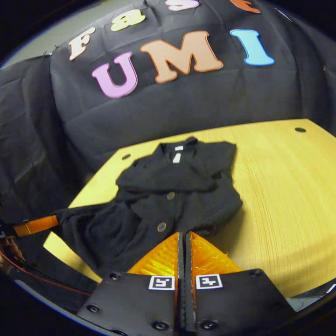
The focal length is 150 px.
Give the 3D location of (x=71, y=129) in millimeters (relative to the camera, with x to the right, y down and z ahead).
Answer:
(-744, -357, 979)

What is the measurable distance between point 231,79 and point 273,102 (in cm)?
24.4

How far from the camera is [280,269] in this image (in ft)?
0.45

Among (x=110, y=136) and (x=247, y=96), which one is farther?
(x=110, y=136)

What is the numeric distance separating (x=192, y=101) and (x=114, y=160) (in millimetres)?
546

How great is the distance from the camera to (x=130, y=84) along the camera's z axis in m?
0.71

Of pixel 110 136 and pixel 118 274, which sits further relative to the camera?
pixel 110 136

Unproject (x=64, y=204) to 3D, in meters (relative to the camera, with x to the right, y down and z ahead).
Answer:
(-0.751, 0.270, 0.886)

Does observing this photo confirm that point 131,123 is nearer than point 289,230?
No

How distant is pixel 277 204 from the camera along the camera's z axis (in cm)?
24.9

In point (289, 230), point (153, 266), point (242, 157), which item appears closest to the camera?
point (153, 266)

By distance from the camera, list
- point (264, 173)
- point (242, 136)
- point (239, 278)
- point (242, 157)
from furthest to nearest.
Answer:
point (242, 136) → point (242, 157) → point (264, 173) → point (239, 278)

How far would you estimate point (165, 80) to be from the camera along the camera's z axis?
2.196 feet

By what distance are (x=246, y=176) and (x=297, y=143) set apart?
0.30 meters

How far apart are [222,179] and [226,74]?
59.5 centimetres

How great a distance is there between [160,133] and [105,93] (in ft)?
1.47

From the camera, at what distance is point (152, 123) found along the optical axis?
2.755 feet

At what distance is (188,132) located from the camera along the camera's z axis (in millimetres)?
825

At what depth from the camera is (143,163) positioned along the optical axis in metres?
0.61

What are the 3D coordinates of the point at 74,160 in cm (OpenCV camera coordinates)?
(-75.2, -8.9, 107.3)

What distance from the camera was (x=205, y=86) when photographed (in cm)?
64.0

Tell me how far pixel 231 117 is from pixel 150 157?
1.543ft

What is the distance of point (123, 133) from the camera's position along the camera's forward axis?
3.029 feet
